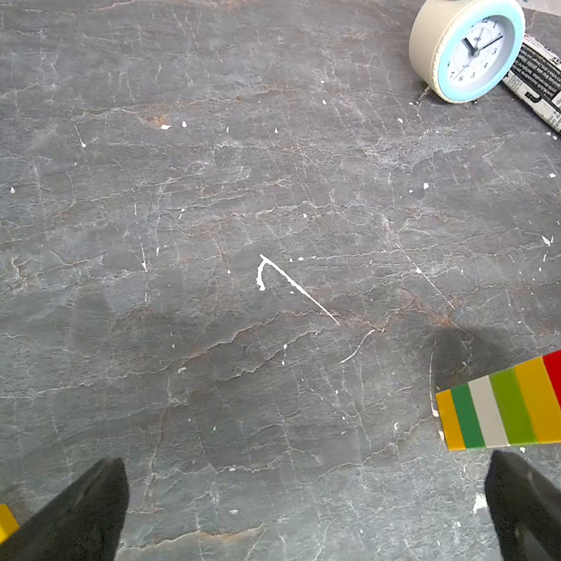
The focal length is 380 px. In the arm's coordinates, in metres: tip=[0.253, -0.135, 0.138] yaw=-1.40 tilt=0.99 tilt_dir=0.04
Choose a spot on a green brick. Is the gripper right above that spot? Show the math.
Green brick: at (505, 381)
Spot straight below the gripper: (260, 488)
Offset right in the picture ≈ 0.108 m
Offset up in the picture ≈ 0.041 m
Picture right, in the arm's axes = (cos(yaw), sin(yaw)) = (cos(-1.40), sin(-1.40)) = (0.170, -0.985)
Picture up, in the arm's axes = (-sin(yaw), cos(yaw)) = (0.985, 0.170)
Move = offset right × picture right + offset up × picture up = 0.108 × (0.170, -0.985) + 0.041 × (0.985, 0.170) = (0.059, -0.099) m
Target = tip + move = (0.253, -0.135) + (0.059, -0.099) = (0.312, -0.234) m
Length of the move = √(0.059² + (-0.099)²) = 0.115 m
Lined up (within 0.02 m)? 0.115 ≥ 0.02, so no
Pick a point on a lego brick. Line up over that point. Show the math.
Lego brick: at (542, 407)
Spot straight below the gripper: (260, 488)
Offset right in the picture ≈ 0.109 m
Offset up in the picture ≈ 0.028 m
Picture right, in the arm's axes = (cos(yaw), sin(yaw)) = (cos(-1.40), sin(-1.40)) = (0.170, -0.985)
Picture up, in the arm's axes = (-sin(yaw), cos(yaw)) = (0.985, 0.170)
Move = offset right × picture right + offset up × picture up = 0.109 × (0.170, -0.985) + 0.028 × (0.985, 0.170) = (0.046, -0.103) m
Target = tip + move = (0.253, -0.135) + (0.046, -0.103) = (0.299, -0.238) m
Length of the move = √(0.046² + (-0.103)²) = 0.113 m
Lined up to begin with (within 0.02 m)? 0.113 ≥ 0.02, so no
